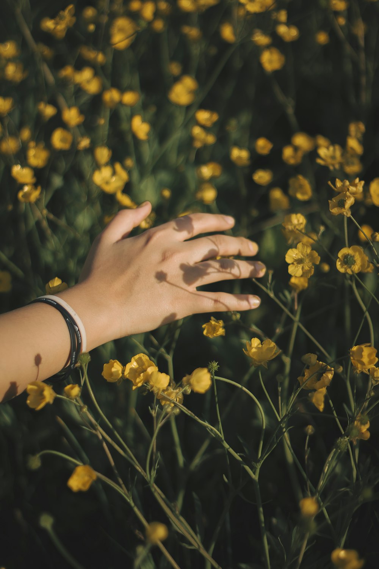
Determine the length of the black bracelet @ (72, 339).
The overall length of the black bracelet @ (72, 339) works out to 5.6 centimetres.
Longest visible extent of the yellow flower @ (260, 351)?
The physical length of the yellow flower @ (260, 351) comes to roughly 2.4 centimetres.
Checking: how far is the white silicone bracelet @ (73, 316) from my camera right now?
From the viewpoint of this photo, the white silicone bracelet @ (73, 316) is 39.9 centimetres away.
